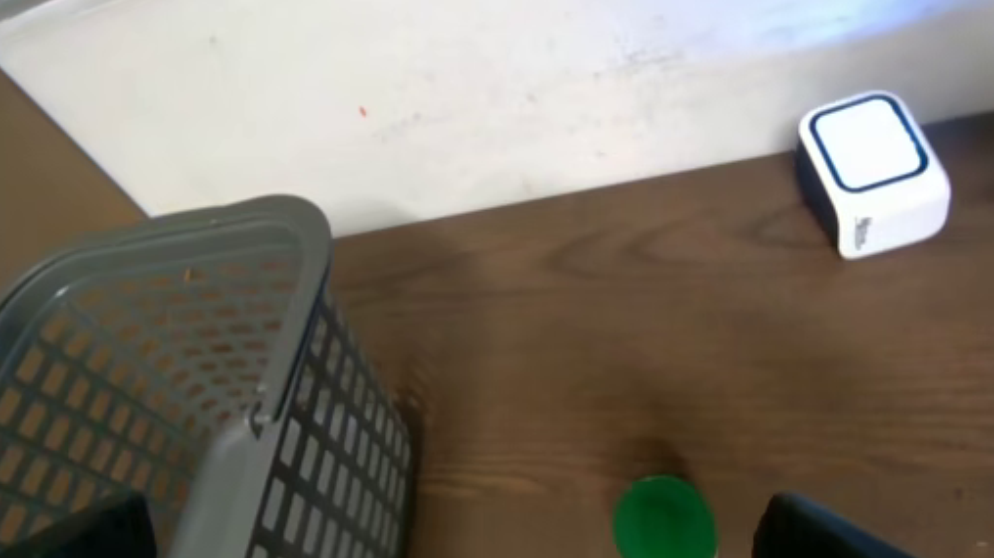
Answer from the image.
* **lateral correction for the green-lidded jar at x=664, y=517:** right
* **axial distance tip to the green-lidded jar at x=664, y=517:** 241 millimeters
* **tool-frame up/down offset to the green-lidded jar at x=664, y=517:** down by 238 millimeters
